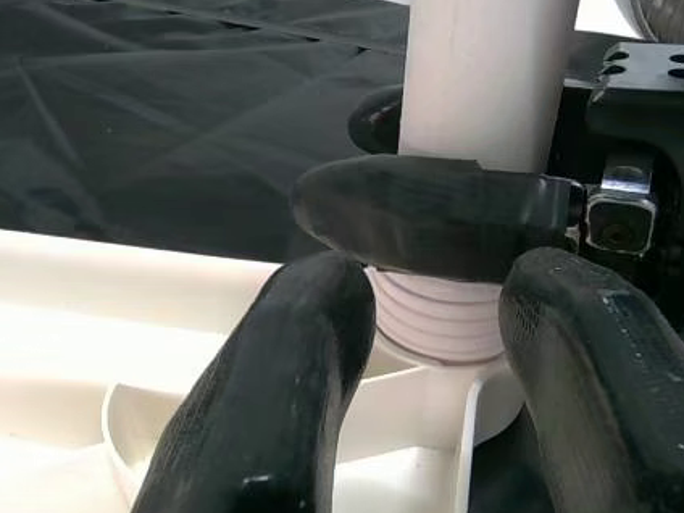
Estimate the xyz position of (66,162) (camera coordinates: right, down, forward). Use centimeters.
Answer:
(-14.2, -4.9, 34.5)

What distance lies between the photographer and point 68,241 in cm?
21.9

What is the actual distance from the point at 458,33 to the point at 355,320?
0.281ft

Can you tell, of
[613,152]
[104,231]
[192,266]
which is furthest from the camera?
[104,231]

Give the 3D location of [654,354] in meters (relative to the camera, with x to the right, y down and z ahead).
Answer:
(0.031, 0.010, 0.064)

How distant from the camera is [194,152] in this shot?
1.159 feet

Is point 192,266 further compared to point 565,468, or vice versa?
point 192,266

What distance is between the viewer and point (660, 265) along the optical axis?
0.131 meters

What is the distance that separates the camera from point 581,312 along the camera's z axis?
72 mm

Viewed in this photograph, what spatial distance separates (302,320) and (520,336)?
33mm

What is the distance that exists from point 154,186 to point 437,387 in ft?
0.655

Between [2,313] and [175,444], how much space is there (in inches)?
7.76

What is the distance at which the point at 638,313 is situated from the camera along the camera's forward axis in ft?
0.229

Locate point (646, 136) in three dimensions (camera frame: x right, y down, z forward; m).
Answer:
(0.062, -0.024, 0.129)

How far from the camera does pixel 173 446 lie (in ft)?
0.210

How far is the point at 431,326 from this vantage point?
6.78 inches

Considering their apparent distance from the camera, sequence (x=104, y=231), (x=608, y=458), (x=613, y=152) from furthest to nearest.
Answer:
(x=104, y=231), (x=613, y=152), (x=608, y=458)

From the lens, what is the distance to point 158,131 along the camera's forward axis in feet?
1.221

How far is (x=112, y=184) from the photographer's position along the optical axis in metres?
0.329

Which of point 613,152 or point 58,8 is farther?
point 58,8

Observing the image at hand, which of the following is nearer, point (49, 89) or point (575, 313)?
point (575, 313)
